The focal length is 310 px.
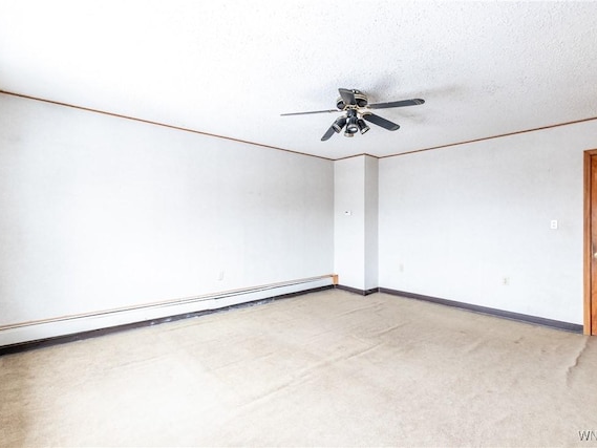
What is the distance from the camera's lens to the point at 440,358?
288cm

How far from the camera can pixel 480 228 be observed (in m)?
4.39

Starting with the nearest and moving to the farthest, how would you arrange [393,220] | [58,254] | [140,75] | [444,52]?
[444,52], [140,75], [58,254], [393,220]

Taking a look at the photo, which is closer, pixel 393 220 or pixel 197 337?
pixel 197 337

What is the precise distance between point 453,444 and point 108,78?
12.2ft

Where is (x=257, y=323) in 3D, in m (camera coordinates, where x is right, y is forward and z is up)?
(-0.52, 3.89, -1.26)

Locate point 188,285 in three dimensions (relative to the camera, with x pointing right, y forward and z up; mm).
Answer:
(-1456, 4080, -820)

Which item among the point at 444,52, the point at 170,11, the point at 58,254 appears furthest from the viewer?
the point at 58,254

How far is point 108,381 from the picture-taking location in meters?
2.51

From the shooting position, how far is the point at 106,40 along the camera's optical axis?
6.88 ft

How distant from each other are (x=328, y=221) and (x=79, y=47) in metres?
4.40

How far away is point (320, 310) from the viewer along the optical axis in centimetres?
448

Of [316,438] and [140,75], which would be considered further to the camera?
[140,75]

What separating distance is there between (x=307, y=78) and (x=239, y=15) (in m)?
0.86

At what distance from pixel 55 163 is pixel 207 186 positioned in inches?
64.7

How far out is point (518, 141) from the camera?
13.2 ft

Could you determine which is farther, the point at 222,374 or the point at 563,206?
the point at 563,206

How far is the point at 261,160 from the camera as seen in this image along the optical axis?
192 inches

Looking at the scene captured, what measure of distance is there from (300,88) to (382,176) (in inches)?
127

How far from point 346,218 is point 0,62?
472 centimetres

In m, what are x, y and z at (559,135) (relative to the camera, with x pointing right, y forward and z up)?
(3.21, 3.70, 1.08)

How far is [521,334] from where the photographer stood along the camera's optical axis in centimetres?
349

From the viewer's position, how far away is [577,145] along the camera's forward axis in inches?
141
